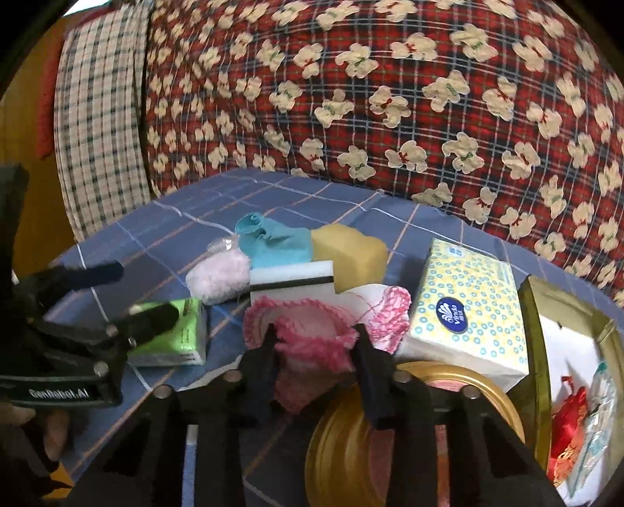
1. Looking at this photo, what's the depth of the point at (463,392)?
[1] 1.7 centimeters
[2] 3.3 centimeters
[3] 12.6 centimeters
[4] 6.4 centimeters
[4]
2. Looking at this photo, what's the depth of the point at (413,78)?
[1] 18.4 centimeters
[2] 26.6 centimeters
[2]
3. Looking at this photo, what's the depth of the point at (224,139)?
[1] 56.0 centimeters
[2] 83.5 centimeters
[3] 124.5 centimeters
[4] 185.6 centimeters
[1]
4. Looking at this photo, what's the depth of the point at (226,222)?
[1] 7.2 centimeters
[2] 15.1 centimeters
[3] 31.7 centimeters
[3]
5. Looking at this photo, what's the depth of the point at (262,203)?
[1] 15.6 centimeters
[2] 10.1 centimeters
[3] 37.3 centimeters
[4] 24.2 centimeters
[3]
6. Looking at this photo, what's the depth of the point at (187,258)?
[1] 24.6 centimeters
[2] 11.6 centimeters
[1]
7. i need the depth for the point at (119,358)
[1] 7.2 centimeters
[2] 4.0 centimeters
[1]
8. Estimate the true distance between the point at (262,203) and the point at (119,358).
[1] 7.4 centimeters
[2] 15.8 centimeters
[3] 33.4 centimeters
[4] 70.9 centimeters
[3]
